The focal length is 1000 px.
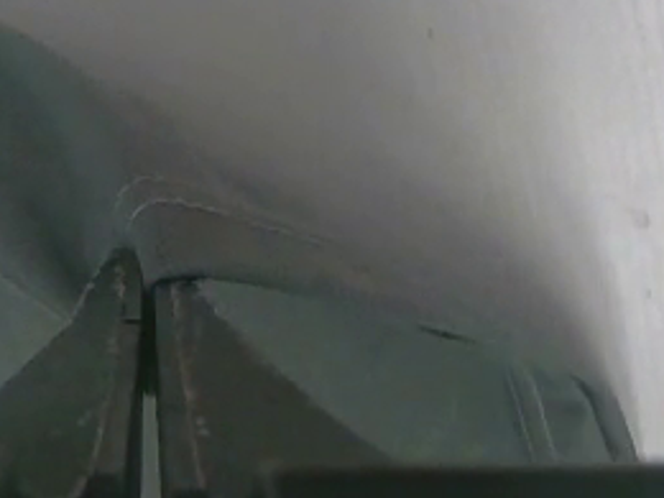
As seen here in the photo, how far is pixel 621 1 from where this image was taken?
8.58 inches

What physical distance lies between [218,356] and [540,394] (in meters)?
0.167

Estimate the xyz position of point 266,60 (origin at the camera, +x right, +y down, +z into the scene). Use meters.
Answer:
(-0.016, -0.046, 0.238)

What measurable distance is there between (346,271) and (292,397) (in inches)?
6.34

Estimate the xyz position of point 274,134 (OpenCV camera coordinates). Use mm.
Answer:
(-15, -28, 246)

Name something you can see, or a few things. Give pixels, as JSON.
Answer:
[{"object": "cloth", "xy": [154, 269]}]

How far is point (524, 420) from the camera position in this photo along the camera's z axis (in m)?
0.262

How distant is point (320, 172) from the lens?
248 millimetres

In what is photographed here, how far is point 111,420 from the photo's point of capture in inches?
3.35

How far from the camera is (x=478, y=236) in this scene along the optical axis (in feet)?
0.809

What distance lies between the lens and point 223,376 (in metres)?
0.096

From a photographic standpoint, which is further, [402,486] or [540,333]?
[540,333]

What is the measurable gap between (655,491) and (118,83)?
0.227m

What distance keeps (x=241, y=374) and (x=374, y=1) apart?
0.489 feet

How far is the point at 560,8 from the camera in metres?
0.221

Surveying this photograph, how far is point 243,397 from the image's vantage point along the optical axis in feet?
0.300

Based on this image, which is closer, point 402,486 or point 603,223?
point 402,486
